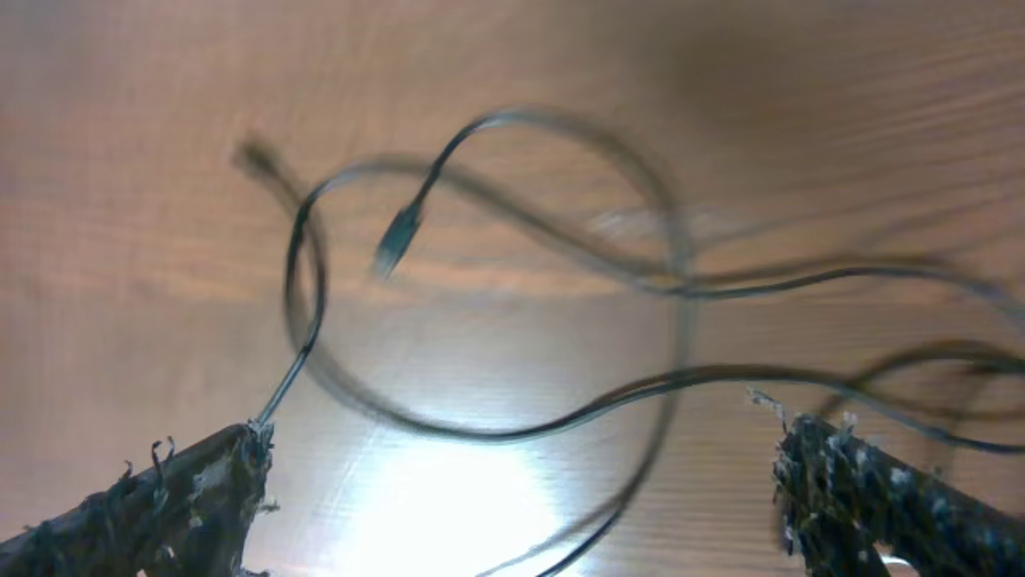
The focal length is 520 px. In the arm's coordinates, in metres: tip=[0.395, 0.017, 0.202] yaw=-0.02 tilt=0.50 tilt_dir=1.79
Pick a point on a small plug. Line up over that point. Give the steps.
Small plug: pixel (401, 233)
Going straight down, the gripper lands at: (554, 367)
Error right in the image ~ -0.095 m
Error up in the image ~ 0.080 m
Image right, in the arm's axes = (cos(yaw), sin(yaw)) = (cos(-0.02), sin(-0.02)) = (1.000, -0.020)
Image up, in the arm's axes = (-sin(yaw), cos(yaw)) = (0.020, 1.000)
Move = error right * image right + error up * image up = -0.095 * (1.000, -0.020) + 0.080 * (0.020, 1.000) = (-0.093, 0.082) m
New position = tip + move = (0.395, 0.017) + (-0.093, 0.082) = (0.302, 0.099) m
Length of the move = sqrt((-0.093)**2 + 0.082**2) = 0.124 m
Lined up before the move (within 0.02 m)? 0.124 >= 0.02, so no
